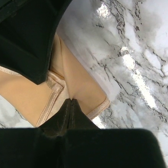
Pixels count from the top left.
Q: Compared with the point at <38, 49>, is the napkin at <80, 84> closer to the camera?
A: no
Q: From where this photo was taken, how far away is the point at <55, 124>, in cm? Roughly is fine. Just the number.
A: 8
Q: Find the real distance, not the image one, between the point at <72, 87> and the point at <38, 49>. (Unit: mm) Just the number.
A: 46
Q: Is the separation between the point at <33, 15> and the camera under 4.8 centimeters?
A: no
